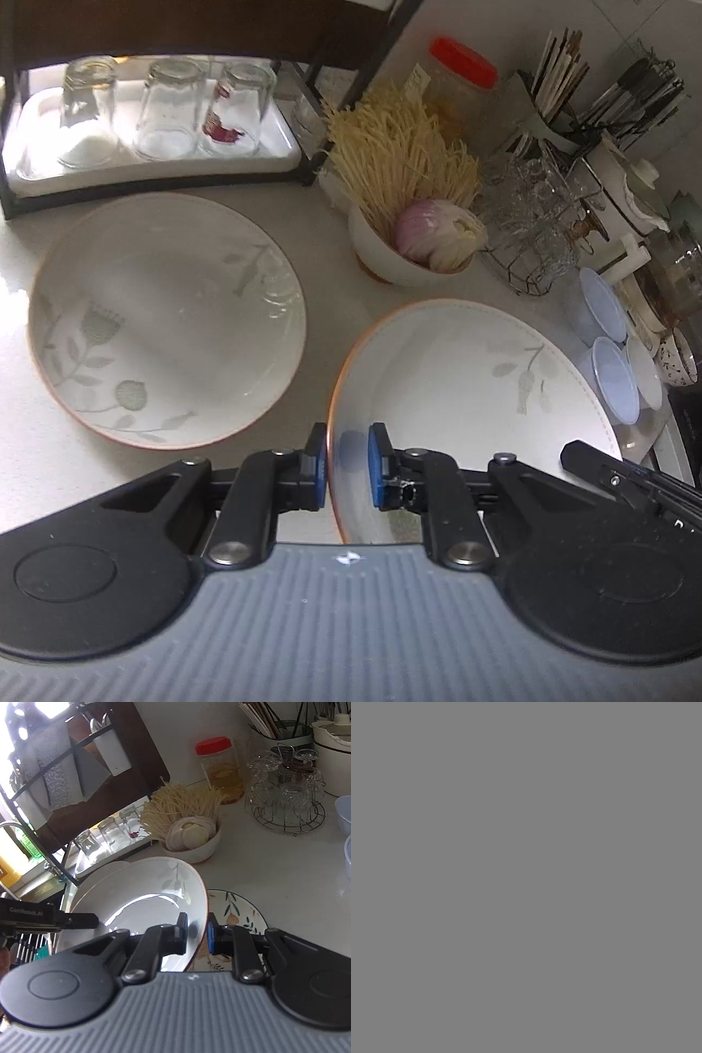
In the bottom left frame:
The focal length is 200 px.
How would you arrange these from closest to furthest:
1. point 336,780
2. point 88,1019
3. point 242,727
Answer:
point 88,1019, point 336,780, point 242,727

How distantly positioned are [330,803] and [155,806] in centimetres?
41.1

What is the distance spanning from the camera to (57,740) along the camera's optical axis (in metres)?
0.268

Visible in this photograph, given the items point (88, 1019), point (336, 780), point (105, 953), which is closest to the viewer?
point (88, 1019)

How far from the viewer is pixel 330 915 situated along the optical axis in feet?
0.715

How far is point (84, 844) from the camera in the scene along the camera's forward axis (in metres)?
0.499

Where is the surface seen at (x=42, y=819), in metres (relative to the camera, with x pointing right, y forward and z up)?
(-0.308, 0.369, 0.126)

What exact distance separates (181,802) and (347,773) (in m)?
0.399

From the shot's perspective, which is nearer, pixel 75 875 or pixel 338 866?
pixel 338 866

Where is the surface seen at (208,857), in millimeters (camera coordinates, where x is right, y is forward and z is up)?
(63, 373, 38)

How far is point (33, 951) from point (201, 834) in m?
0.645

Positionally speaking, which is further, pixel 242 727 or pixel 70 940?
pixel 242 727

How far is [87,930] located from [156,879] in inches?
3.87

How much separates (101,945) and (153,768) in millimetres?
454

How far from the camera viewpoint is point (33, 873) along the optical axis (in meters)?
0.662

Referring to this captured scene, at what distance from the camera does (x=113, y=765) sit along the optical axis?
0.343 metres

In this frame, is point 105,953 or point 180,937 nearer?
point 105,953

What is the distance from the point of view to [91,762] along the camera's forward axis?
0.333 meters

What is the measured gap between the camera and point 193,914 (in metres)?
0.150

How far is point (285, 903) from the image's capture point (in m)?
0.264

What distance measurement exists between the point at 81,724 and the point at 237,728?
0.405m

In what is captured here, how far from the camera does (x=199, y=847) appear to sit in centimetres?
31.3

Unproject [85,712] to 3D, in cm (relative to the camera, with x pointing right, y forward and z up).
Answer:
(-19.9, 27.5, 33.5)
